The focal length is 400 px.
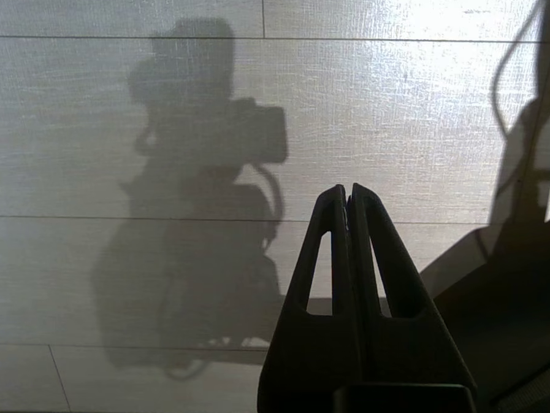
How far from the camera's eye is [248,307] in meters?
0.513

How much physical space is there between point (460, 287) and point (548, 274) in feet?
0.347

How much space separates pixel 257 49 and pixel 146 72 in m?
0.115

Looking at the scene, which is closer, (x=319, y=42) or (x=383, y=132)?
(x=319, y=42)

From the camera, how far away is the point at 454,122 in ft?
1.305

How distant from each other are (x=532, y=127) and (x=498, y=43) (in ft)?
0.309

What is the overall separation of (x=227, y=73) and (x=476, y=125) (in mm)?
260

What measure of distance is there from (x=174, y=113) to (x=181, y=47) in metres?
0.066

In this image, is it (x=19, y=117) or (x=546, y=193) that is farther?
(x=19, y=117)

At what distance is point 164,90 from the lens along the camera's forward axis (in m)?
0.419

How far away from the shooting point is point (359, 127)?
0.411 m

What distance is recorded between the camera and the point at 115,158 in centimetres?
45.4

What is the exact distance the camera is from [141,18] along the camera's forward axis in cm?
39.5

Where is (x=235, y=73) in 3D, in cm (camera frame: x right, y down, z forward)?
(-3.8, -13.2, 40.5)

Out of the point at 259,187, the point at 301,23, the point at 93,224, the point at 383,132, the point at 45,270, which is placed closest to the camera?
the point at 301,23

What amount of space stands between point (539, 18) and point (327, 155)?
0.781 feet

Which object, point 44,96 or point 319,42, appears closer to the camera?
point 319,42

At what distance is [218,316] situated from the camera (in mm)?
524

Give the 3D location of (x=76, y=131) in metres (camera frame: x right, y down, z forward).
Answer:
(-0.211, -0.081, 0.447)

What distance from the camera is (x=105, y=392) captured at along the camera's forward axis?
0.610 metres

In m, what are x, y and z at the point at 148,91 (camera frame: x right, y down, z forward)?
(-0.127, -0.118, 0.421)

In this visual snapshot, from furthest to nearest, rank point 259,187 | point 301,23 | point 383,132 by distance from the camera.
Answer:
point 259,187
point 383,132
point 301,23

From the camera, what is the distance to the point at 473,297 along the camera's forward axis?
47.3 centimetres
